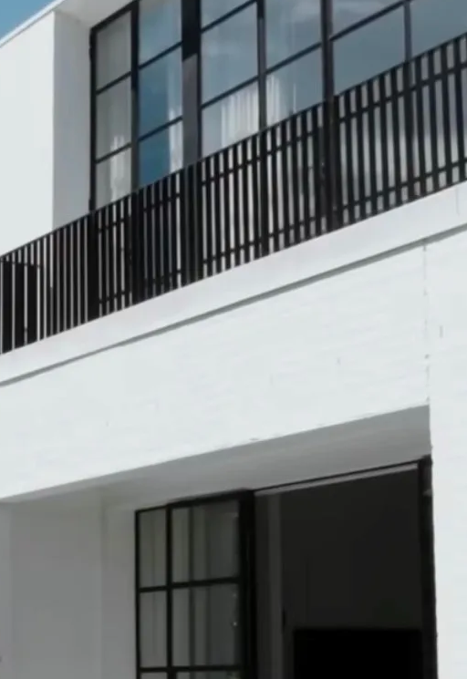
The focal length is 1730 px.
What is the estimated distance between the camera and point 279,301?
32.6 ft

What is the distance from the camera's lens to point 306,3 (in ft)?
39.9

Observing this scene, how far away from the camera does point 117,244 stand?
12510mm

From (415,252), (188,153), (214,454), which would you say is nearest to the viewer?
(415,252)

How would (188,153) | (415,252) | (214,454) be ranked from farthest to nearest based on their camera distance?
1. (188,153)
2. (214,454)
3. (415,252)

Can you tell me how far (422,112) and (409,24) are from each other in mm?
1478

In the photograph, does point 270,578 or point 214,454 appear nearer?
point 214,454

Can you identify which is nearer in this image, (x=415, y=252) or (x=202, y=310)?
(x=415, y=252)

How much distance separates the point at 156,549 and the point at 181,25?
4.05 meters

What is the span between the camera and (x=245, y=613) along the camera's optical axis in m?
11.9

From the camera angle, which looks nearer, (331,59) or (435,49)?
(435,49)

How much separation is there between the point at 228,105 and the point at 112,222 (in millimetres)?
1236

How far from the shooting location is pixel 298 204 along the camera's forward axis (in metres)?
10.7

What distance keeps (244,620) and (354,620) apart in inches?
216

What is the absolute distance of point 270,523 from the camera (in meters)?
14.3

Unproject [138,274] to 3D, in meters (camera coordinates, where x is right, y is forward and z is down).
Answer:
(-0.67, 12.17, -0.46)

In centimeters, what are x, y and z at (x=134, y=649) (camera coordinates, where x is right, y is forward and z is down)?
(-76, 1321, 237)

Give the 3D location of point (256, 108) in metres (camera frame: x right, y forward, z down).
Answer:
(0.17, 12.45, -1.66)

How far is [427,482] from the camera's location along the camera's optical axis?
10.3 metres

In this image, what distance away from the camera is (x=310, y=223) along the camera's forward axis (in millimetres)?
10604

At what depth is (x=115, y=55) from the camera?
14.1 meters

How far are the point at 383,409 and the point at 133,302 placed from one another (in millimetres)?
3521

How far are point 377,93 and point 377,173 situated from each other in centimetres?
116
